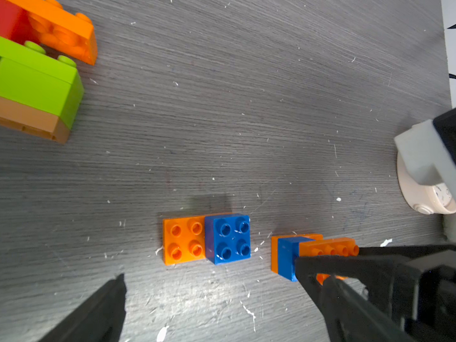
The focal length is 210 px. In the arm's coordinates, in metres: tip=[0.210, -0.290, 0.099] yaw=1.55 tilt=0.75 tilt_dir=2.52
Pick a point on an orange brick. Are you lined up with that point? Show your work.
Orange brick: pixel (184, 231)
Where the gripper would land if it went straight down: (174, 257)
Offset right in the picture ≈ 0.009 m
Offset up in the picture ≈ 0.017 m
Picture right, in the arm's axes = (cos(yaw), sin(yaw)) = (cos(1.55), sin(1.55)) = (0.021, 1.000)
Picture up, in the arm's axes = (-sin(yaw), cos(yaw)) = (-1.000, 0.021)
Move = offset right × picture right + offset up × picture up = 0.009 × (0.021, 1.000) + 0.017 × (-1.000, 0.021) = (-0.017, 0.009) m
Target = tip + move = (0.210, -0.290) + (-0.017, 0.009) = (0.193, -0.281) m
Distance to move = √((-0.017)² + 0.009²) = 0.019 m
Lined up (within 0.02 m)? 0.019 < 0.02, so yes
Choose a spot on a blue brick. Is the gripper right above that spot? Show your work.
Blue brick: pixel (226, 228)
Where the gripper would land if it went straight down: (174, 257)
Offset right in the picture ≈ 0.035 m
Offset up in the picture ≈ 0.020 m
Picture right, in the arm's axes = (cos(yaw), sin(yaw)) = (cos(1.55), sin(1.55)) = (0.021, 1.000)
Picture up, in the arm's axes = (-sin(yaw), cos(yaw)) = (-1.000, 0.021)
Move = offset right × picture right + offset up × picture up = 0.035 × (0.021, 1.000) + 0.020 × (-1.000, 0.021) = (-0.019, 0.035) m
Target = tip + move = (0.210, -0.290) + (-0.019, 0.035) = (0.191, -0.255) m
Distance to move = √((-0.019)² + 0.035²) = 0.040 m
Lined up (within 0.02 m)? 0.040 ≥ 0.02, so no
